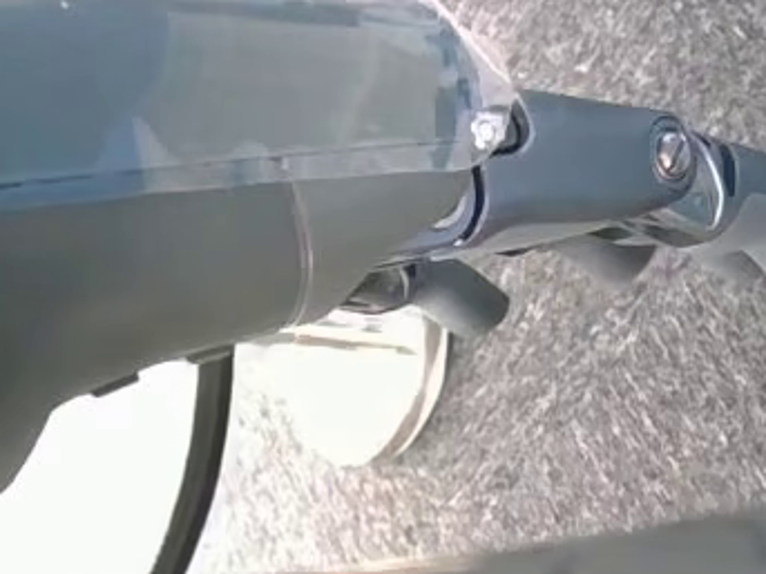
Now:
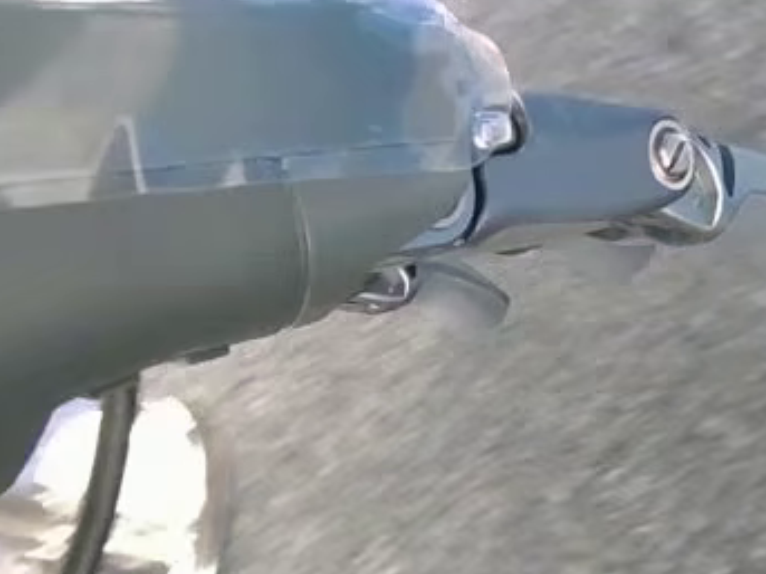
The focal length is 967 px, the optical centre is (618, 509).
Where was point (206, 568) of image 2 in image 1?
[446, 349]
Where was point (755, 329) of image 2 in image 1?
out of view
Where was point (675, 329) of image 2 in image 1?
out of view
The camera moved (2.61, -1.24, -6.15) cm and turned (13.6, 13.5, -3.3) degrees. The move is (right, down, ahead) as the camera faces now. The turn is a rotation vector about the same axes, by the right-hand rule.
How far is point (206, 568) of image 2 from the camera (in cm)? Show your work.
In image 1: (446, 349)
Lens distortion: small
Without the rotation = (446, 349) rotated by (-13.6, -13.5, 3.3) degrees = (202, 561)
Disparity in y = 561 - 568 = -7 px, too small to triangulate
Estimated depth ≈ 102.6 cm
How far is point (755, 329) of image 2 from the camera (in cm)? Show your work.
In image 1: out of view, so can't triangulate
Estimated depth ≈ 77.7 cm
